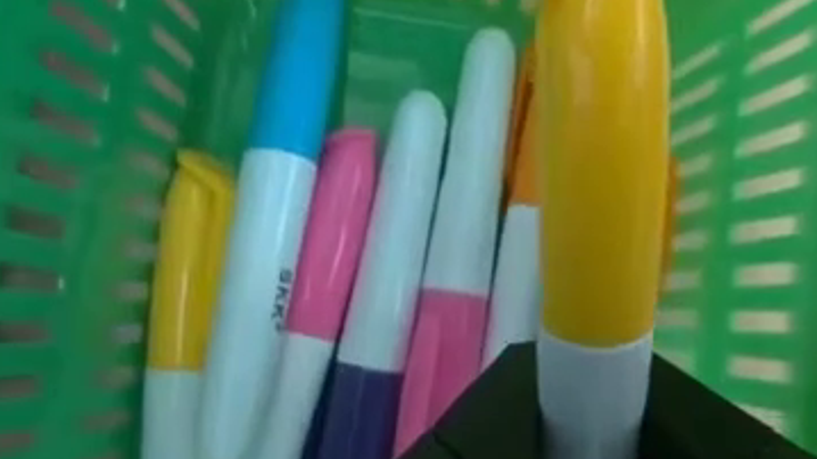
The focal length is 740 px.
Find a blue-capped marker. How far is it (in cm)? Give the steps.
Position in the image: (296, 85)
Opposite edges: (234, 205), (303, 219)
Size in the image = √((303 - 234)² + (219 - 205)²) = 70 px
Physical size ≈ 1.1 cm
Distance = focal length × physical size / size in the image = 740 × 1.1 / 70 = 11.6 cm
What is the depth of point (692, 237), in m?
0.130
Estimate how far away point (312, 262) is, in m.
0.125
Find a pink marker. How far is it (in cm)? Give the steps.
Position in the image: (444, 357)
Opposite edges: (431, 240), (492, 250)
Size in the image = √((492 - 431)² + (250 - 240)²) = 62 px
Physical size ≈ 1.1 cm
Distance = focal length × physical size / size in the image = 740 × 1.1 / 62 = 13.1 cm
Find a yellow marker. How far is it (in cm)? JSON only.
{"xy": [201, 189], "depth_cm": 12.4}
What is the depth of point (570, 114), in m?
0.067
